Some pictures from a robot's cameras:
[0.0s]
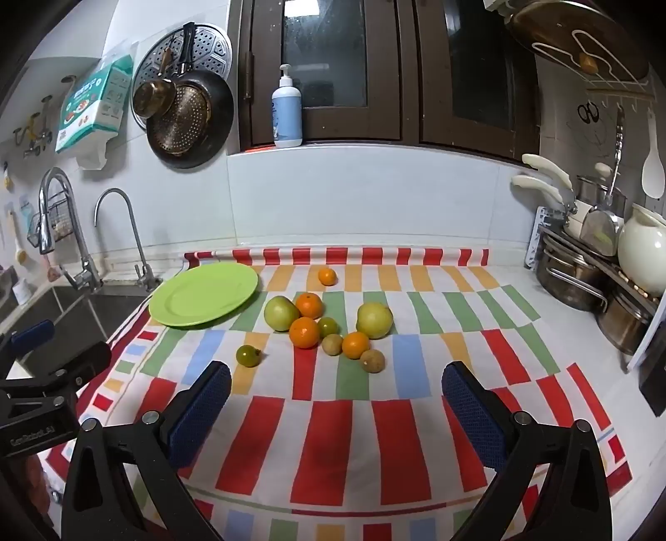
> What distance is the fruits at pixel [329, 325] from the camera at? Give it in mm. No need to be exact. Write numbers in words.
Three hundred forty millimetres.
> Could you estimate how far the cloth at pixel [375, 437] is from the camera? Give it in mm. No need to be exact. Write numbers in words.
Two hundred sixteen millimetres.
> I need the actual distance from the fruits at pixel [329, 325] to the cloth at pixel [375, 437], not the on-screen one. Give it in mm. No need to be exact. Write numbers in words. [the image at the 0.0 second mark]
One hundred sixty-three millimetres.
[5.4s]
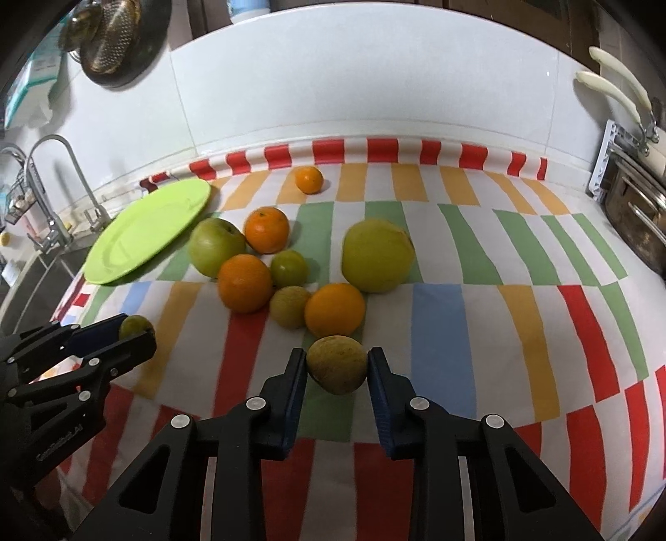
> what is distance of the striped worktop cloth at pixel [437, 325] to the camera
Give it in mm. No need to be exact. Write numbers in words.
One hundred fifty-nine millimetres.
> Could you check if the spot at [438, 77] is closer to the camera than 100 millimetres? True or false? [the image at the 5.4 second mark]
False.
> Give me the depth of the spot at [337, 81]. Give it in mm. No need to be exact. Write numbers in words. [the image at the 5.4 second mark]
Two hundred sixty-three millimetres.
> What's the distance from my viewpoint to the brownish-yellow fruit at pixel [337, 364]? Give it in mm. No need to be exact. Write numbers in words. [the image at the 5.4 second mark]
One hundred seven millimetres.
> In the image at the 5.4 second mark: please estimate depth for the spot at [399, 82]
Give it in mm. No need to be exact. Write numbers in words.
Two hundred fifty-five millimetres.
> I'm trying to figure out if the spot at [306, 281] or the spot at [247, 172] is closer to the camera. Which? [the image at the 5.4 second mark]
The spot at [306, 281].
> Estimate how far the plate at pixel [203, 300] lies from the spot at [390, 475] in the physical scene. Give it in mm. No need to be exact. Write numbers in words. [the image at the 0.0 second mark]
Four hundred seven millimetres.
